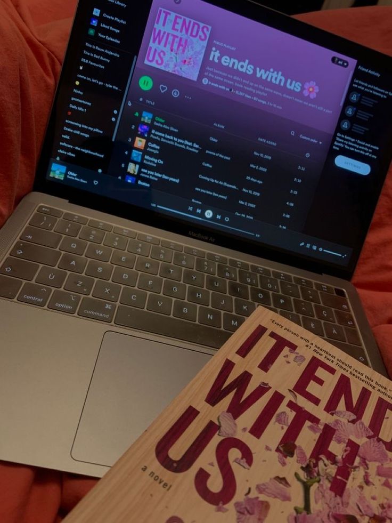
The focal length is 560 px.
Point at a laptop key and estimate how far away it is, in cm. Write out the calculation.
Position in the image: (170, 326)
Opposite edges: (116, 313), (226, 340)
Span in the image = √((226 - 116)² + (340 - 313)²) = 113 px
Physical span ≈ 8.1 cm
Distance = focal length · physical span / span in the image = 560 · 8.1 / 113 = 40.1 cm
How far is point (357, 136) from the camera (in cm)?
49.3
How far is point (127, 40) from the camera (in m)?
0.452
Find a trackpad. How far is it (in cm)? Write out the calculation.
Position in the image: (130, 393)
Opposite edges: (75, 459), (169, 345)
Span in the image = √((169 - 75)² + (459 - 345)²) = 148 px
Physical span ≈ 9.2 cm
Distance = focal length · physical span / span in the image = 560 · 9.2 / 148 = 34.8 cm
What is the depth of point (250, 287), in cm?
46.4
